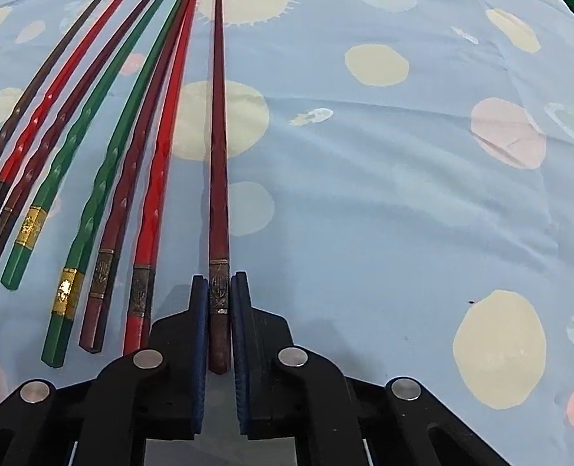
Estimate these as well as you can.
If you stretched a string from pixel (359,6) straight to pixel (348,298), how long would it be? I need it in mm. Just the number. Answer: 183
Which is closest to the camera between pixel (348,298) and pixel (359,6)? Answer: pixel (348,298)
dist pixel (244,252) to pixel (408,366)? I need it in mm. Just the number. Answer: 74
